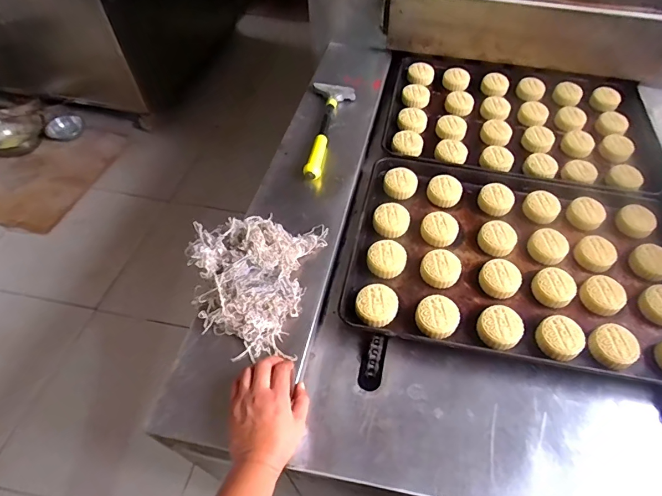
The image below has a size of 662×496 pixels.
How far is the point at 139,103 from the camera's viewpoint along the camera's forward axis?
84.36 inches

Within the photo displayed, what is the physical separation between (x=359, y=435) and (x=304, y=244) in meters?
0.306

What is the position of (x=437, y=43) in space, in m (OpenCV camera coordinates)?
(0.268, -0.511, 1.001)

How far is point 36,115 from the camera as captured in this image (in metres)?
2.272

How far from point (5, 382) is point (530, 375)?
5.645 ft

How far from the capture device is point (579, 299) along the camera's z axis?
0.670 metres

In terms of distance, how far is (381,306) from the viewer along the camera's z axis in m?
0.644

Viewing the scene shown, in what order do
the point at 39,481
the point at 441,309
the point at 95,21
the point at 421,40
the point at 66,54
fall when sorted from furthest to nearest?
1. the point at 66,54
2. the point at 95,21
3. the point at 39,481
4. the point at 421,40
5. the point at 441,309

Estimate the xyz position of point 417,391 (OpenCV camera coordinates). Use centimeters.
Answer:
(13.1, 21.5, 60.4)

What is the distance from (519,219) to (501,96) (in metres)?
0.388

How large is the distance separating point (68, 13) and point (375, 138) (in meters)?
1.667

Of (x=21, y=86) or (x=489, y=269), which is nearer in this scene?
(x=489, y=269)

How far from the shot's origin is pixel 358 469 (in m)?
0.544

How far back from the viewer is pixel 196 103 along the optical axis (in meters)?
2.360

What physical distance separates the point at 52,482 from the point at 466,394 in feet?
4.623

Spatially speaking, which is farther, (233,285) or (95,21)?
(95,21)

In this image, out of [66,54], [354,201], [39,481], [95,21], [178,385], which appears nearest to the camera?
[178,385]

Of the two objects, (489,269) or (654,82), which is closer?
(489,269)

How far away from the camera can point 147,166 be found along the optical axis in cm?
219.7

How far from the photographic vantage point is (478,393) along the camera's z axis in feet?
2.004

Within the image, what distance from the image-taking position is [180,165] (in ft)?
7.508

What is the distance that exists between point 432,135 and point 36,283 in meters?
1.675

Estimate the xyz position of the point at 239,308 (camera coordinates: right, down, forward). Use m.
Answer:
(-0.127, 0.085, 0.591)
